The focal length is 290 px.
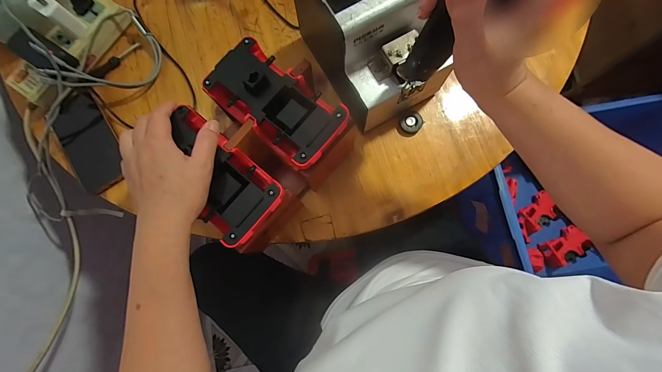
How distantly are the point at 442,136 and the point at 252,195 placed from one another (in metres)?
0.272

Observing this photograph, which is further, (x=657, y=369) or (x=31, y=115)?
(x=31, y=115)

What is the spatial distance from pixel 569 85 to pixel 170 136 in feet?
4.684

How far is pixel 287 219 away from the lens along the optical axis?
39.3cm

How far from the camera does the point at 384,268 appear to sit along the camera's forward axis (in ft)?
1.298

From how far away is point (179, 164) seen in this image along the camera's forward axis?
0.265 m

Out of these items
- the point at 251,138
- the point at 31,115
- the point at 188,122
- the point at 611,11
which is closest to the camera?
the point at 188,122

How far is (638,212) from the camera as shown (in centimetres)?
23.9

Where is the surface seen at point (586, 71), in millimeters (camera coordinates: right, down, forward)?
(926, -414, 1066)

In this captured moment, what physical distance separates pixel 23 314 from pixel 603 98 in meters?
1.850

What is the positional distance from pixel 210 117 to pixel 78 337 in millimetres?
523

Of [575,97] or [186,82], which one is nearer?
[186,82]

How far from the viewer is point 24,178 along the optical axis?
51.0 cm

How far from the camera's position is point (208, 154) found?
0.285 metres

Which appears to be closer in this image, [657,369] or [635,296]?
[657,369]

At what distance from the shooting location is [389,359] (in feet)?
0.660

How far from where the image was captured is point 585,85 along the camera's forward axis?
42.82 inches

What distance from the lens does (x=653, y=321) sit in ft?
0.468

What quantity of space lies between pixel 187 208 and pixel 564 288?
0.285 meters

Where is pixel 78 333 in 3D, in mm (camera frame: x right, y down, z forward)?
(-487, 285, 567)

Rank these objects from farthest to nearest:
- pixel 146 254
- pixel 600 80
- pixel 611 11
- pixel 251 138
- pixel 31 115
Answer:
pixel 600 80
pixel 611 11
pixel 31 115
pixel 251 138
pixel 146 254

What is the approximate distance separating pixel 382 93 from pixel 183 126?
21.8 centimetres

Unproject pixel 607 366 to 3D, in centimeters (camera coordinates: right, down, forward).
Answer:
(13.1, 8.5, 13.9)
